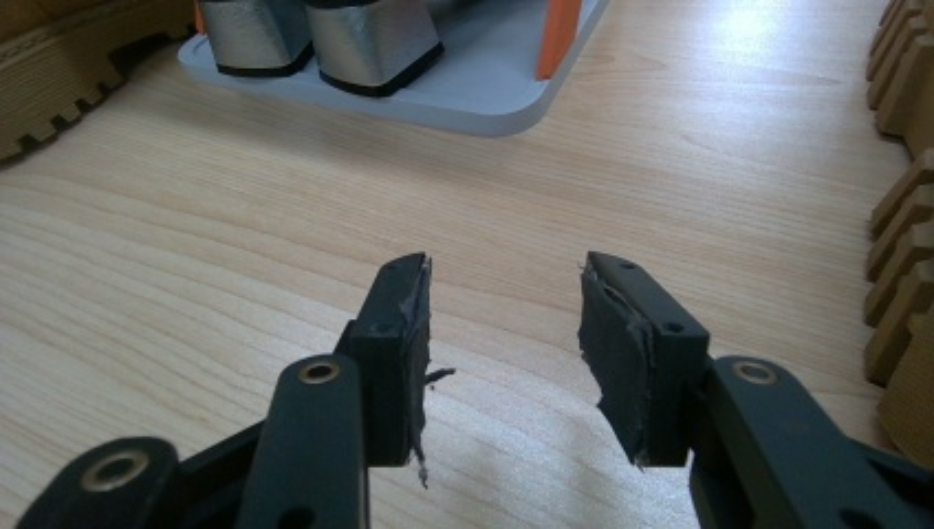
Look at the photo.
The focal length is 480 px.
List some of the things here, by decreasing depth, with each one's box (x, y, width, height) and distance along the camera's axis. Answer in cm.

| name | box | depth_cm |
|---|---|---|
| gray plastic tray | [178, 0, 430, 137] | 23.1 |
| orange plastic part | [535, 0, 47, 79] | 22.5 |
| brown corrugated cardboard piece | [879, 309, 55, 160] | 11.7 |

